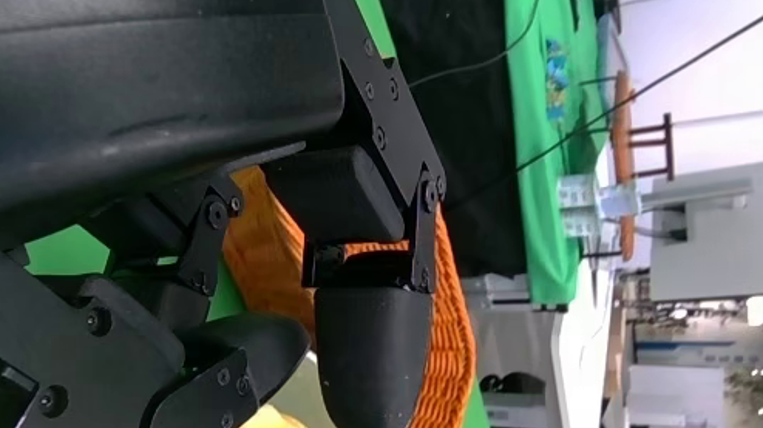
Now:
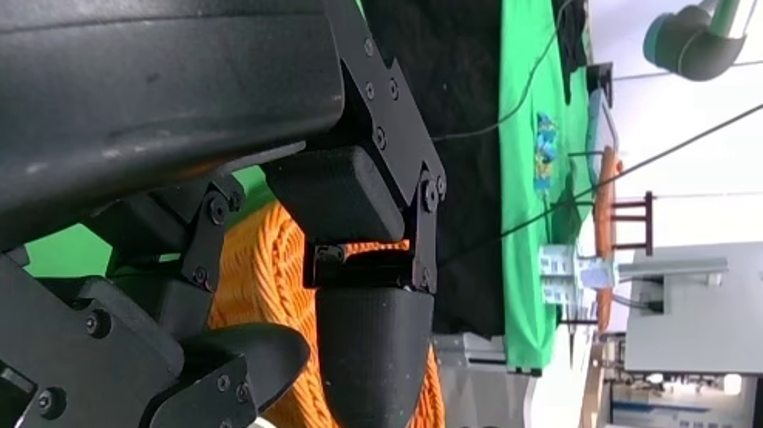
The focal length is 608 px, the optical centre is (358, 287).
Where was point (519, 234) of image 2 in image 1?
[535, 166]
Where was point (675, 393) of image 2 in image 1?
[699, 328]
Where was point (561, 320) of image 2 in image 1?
[583, 254]
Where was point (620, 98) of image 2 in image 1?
[628, 22]
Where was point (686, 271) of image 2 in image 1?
[709, 196]
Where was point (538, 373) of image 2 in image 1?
[564, 308]
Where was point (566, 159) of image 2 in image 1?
[577, 88]
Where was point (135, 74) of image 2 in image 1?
on the gripper
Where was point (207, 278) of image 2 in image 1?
on the gripper
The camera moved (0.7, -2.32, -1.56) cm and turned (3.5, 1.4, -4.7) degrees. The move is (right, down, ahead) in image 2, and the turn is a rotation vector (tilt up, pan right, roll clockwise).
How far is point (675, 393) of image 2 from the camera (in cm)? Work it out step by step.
Match in image 1: (699, 328)
Lens distortion: small
Without the rotation = (699, 328) rotated by (-3.5, -1.4, 4.7) degrees = (676, 392)
Shift in x = 676 - 675 = 1 px, too small to triangulate
Estimated depth ~ 549.7 cm
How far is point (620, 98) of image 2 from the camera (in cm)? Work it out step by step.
Match in image 1: (628, 22)
Lens distortion: small
Without the rotation = (628, 22) rotated by (-3.5, -1.4, 4.7) degrees = (623, 89)
Shift in y = 89 - 98 = -9 px, too small to triangulate
Estimated depth ~ 197.2 cm
